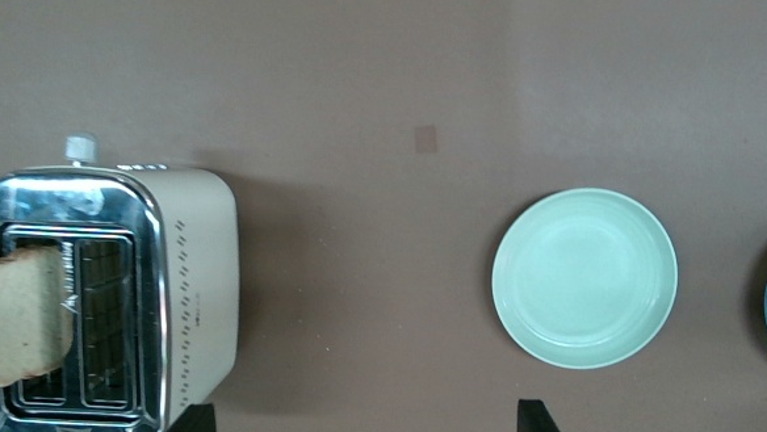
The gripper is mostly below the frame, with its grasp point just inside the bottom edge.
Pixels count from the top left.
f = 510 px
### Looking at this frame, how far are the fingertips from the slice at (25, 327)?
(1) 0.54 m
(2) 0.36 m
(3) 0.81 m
2

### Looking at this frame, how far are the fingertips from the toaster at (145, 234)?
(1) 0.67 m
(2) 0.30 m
2

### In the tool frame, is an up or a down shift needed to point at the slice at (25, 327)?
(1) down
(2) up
1

